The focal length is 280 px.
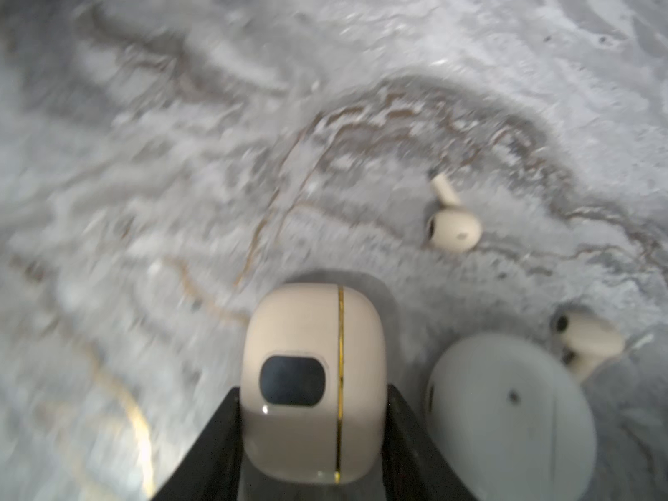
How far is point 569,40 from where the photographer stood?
14.8 cm

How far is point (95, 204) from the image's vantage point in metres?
0.104

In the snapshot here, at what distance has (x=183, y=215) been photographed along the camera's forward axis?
0.107 metres

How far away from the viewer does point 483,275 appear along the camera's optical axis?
11.8cm

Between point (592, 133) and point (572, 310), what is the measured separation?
0.259 feet

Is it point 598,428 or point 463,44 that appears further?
point 463,44

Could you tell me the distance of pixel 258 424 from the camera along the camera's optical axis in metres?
0.078

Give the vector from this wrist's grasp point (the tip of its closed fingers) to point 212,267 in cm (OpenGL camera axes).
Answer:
(-3.8, 4.2, -1.0)

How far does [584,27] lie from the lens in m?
0.151

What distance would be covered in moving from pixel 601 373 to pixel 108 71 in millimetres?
234

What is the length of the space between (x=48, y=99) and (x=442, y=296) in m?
0.182

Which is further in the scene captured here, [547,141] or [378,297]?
[547,141]

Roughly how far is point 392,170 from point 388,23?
2.91 inches

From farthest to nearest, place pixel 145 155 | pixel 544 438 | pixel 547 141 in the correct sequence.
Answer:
pixel 547 141, pixel 145 155, pixel 544 438

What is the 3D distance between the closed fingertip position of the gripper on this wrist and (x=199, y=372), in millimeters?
40

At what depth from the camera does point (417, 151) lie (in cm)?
12.5

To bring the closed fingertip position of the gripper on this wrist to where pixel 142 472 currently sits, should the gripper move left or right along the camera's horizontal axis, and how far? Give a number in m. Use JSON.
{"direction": "left", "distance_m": 0.055}

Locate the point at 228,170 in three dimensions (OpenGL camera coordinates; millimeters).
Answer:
(-45, 31, -113)

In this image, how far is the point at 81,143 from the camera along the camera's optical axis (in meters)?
0.108

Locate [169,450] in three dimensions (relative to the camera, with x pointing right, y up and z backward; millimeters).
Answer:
(-56, -63, -92)

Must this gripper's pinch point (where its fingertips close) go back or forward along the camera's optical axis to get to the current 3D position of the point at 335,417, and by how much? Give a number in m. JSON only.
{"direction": "back", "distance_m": 0.017}

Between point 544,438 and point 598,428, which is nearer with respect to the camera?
point 544,438

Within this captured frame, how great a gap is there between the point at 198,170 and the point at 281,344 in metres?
0.076

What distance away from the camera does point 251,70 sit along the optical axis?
0.405 ft

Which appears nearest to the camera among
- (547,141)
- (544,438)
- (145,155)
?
(544,438)

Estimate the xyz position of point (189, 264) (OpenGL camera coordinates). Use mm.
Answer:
(-56, -5, -104)

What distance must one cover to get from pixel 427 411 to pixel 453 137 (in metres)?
0.105
